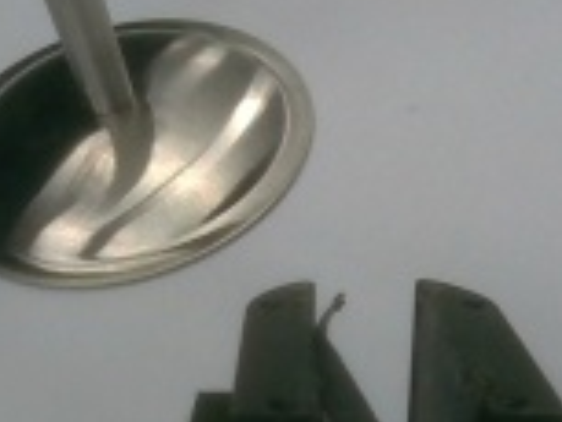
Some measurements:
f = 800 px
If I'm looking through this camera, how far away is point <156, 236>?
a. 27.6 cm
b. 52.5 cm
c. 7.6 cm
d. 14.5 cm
a
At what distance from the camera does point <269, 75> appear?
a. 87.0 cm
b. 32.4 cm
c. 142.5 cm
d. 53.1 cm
b
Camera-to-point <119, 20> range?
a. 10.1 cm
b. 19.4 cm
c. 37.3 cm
c
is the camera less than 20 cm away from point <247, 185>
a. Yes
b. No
b
